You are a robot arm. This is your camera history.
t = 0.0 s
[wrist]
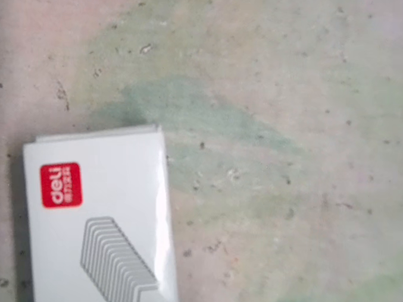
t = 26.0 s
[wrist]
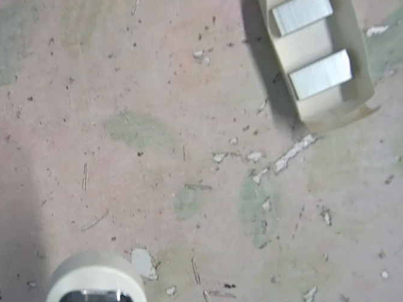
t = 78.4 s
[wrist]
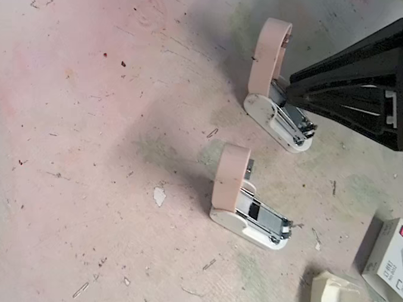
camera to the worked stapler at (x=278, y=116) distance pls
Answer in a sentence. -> The photo places the worked stapler at (x=278, y=116) at a depth of 34 centimetres.
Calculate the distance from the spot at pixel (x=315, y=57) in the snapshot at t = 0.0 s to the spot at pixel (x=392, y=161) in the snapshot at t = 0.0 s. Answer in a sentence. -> distance from the spot at pixel (x=315, y=57) in the snapshot at t = 0.0 s to the spot at pixel (x=392, y=161) in the snapshot at t = 0.0 s is roughly 3 centimetres
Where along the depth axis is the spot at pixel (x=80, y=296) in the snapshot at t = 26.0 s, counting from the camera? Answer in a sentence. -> The range from the camera to the spot at pixel (x=80, y=296) in the snapshot at t = 26.0 s is 8 centimetres.
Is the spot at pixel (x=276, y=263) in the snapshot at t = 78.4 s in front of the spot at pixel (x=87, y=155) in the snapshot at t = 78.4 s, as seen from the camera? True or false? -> false
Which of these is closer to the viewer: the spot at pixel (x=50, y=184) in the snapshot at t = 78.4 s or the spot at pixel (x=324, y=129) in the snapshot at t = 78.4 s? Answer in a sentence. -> Depth-wise, of the spot at pixel (x=50, y=184) in the snapshot at t = 78.4 s and the spot at pixel (x=324, y=129) in the snapshot at t = 78.4 s, the nearer is the spot at pixel (x=50, y=184) in the snapshot at t = 78.4 s.
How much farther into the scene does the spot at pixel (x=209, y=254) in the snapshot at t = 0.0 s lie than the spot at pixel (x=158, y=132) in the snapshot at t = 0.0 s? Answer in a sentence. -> Seen from the camera, the spot at pixel (x=209, y=254) in the snapshot at t = 0.0 s lies further off than the spot at pixel (x=158, y=132) in the snapshot at t = 0.0 s by about 2 centimetres.
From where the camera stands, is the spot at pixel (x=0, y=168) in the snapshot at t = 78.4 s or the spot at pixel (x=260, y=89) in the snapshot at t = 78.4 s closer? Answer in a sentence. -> Weighing the spot at pixel (x=0, y=168) in the snapshot at t = 78.4 s against the spot at pixel (x=260, y=89) in the snapshot at t = 78.4 s for camera distance, the nearer is the spot at pixel (x=0, y=168) in the snapshot at t = 78.4 s.
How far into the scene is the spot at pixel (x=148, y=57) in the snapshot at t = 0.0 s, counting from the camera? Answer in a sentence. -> The spot at pixel (x=148, y=57) in the snapshot at t = 0.0 s is at a depth of 10 centimetres.
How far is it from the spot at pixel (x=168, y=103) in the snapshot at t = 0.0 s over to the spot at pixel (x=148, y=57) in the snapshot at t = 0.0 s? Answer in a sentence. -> The direct distance between the spot at pixel (x=168, y=103) in the snapshot at t = 0.0 s and the spot at pixel (x=148, y=57) in the snapshot at t = 0.0 s works out to 1 centimetre.
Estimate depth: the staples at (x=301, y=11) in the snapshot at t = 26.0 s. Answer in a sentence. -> The staples at (x=301, y=11) in the snapshot at t = 26.0 s has a depth from the camera of 19 centimetres.
